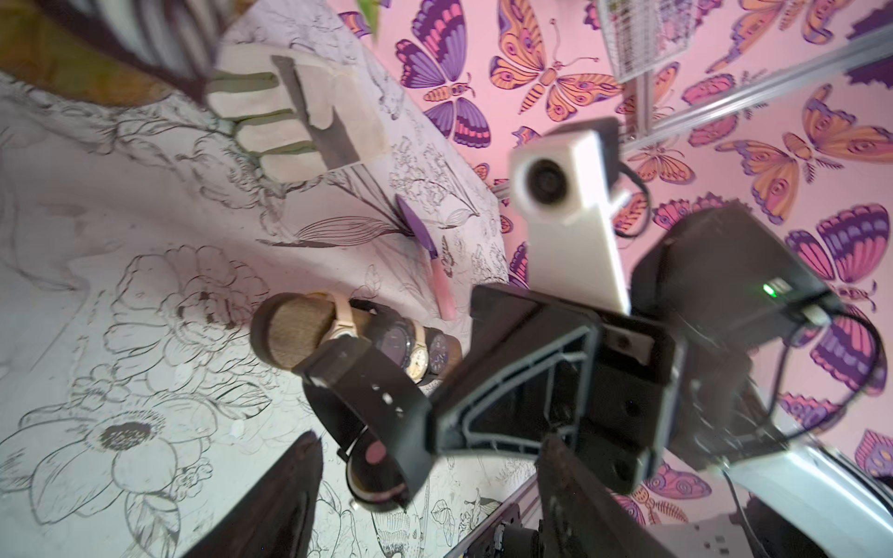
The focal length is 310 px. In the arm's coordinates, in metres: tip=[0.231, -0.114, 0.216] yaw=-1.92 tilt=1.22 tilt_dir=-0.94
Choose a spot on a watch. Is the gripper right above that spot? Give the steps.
Watch: pixel (366, 397)
Going straight down, the gripper lands at: (402, 449)
Gap right in the image ~ -0.011 m
Gap up in the image ~ 0.014 m
Image right, in the arm's axes = (cos(yaw), sin(yaw)) = (cos(-1.92), sin(-1.92)) = (-0.342, -0.940)
Image up, in the arm's axes = (-sin(yaw), cos(yaw)) = (0.940, -0.342)
Move = gap right * image right + gap up * image up = -0.011 * (-0.342, -0.940) + 0.014 * (0.940, -0.342) = (0.017, 0.006) m
Target = tip + move = (0.231, -0.114) + (0.017, 0.006) = (0.248, -0.108) m
Length of the move = sqrt(0.017**2 + 0.006**2) = 0.018 m
Lined up (within 0.02 m)? 0.018 < 0.02, so yes
